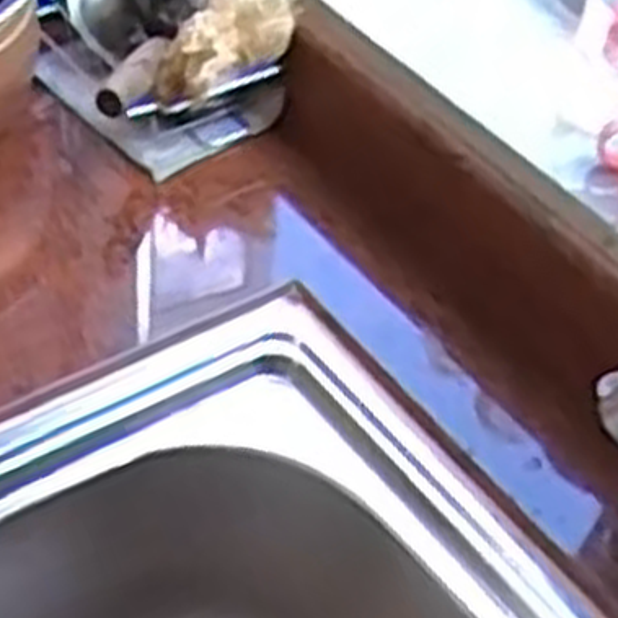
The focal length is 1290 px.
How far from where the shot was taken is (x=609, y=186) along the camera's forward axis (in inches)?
28.69

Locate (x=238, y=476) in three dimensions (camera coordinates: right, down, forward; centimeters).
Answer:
(-3.8, 9.0, 69.0)

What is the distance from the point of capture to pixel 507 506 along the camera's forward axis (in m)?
0.67

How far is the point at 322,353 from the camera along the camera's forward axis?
0.72 m

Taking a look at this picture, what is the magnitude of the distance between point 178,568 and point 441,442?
0.537 feet

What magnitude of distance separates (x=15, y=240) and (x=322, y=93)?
211mm

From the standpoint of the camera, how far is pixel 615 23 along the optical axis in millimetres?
709

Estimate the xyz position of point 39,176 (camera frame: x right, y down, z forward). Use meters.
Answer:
(-0.165, -0.081, 0.784)

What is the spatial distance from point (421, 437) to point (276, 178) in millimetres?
249

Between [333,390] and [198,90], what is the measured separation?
209mm

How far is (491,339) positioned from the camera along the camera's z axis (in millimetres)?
713

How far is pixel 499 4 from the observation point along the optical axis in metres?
0.78

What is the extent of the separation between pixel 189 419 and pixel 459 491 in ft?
0.49

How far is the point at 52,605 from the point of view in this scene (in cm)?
69.7

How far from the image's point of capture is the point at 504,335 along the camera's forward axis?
0.71 metres

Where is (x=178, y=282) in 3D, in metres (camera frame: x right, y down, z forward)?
(-0.092, -0.018, 0.911)

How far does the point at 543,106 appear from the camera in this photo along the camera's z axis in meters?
0.77

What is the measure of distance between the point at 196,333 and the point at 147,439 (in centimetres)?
7.0
